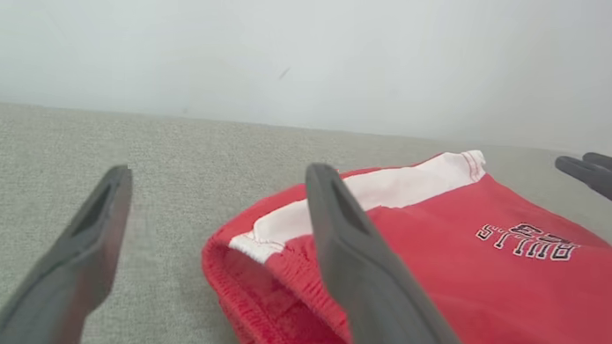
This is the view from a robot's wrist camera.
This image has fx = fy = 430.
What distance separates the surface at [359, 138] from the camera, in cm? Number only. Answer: 45.6
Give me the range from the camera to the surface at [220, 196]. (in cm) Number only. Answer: 27.7
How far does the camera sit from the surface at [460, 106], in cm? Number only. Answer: 72.1
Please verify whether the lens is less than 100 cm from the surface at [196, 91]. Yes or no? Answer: Yes.
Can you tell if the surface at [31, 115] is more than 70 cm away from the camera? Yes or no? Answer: No.
